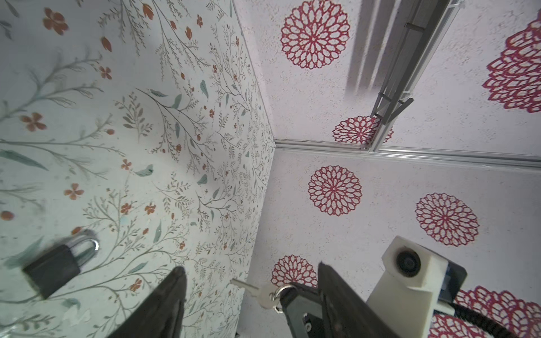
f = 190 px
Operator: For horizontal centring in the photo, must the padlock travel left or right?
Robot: right
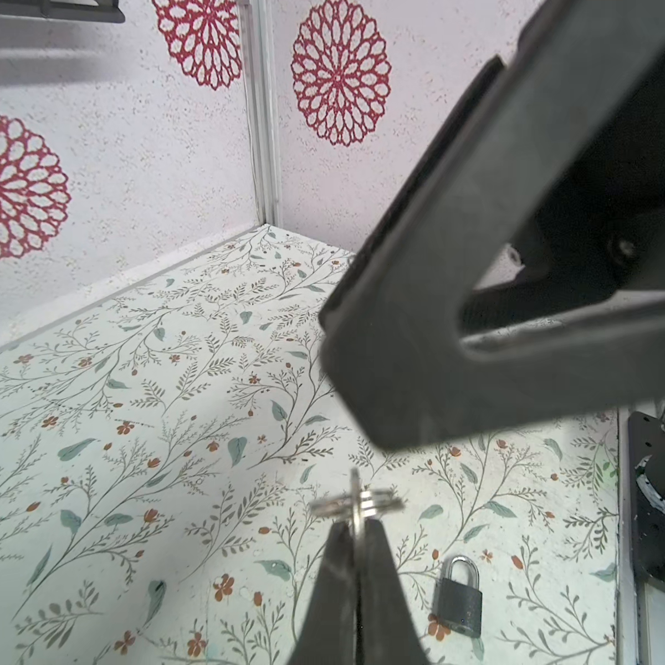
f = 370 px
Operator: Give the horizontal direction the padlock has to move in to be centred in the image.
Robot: left
